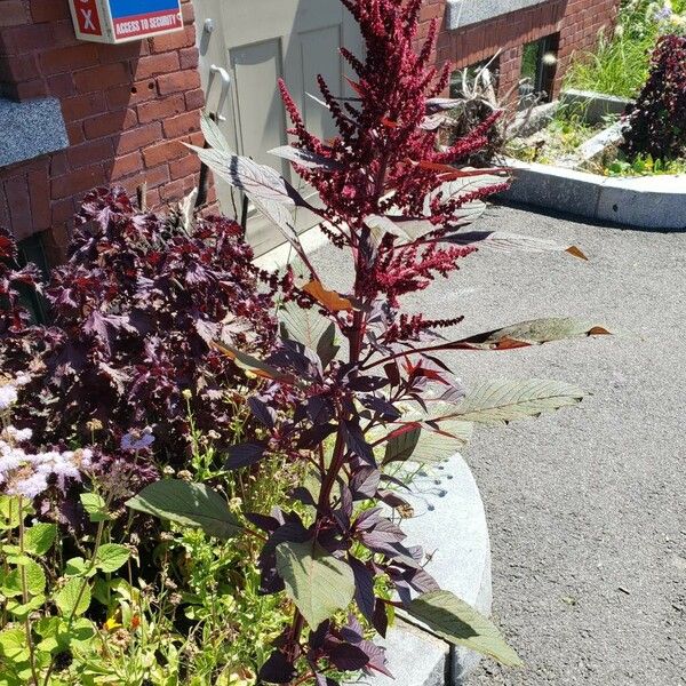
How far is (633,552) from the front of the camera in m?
3.03

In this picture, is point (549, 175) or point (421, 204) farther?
point (549, 175)

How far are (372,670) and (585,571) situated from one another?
121cm

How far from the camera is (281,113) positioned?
5.17m

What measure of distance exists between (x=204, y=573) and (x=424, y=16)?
16.6ft

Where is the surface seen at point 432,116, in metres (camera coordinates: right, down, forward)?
(0.20, -0.50, 1.63)

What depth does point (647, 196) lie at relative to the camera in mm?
6082

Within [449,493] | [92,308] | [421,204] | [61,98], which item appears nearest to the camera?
[421,204]

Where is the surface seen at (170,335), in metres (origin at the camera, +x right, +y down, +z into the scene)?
(-0.58, -0.02, 2.49)

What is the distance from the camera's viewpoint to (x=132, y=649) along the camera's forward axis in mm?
1902

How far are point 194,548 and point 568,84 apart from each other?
8104 millimetres

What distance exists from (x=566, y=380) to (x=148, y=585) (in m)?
2.80

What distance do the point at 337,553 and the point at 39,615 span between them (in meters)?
0.91

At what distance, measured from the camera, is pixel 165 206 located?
407cm

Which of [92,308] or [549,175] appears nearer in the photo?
[92,308]

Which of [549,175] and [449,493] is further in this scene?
[549,175]

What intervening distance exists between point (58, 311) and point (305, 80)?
3.54 m

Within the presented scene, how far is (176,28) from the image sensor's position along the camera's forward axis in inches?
146

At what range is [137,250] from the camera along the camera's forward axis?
2496 mm

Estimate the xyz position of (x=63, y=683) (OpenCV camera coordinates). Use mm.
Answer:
(-692, 842, 1841)

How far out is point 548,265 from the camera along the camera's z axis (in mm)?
5543

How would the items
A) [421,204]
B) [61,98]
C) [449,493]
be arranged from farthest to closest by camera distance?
[61,98]
[449,493]
[421,204]

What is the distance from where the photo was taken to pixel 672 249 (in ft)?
19.1
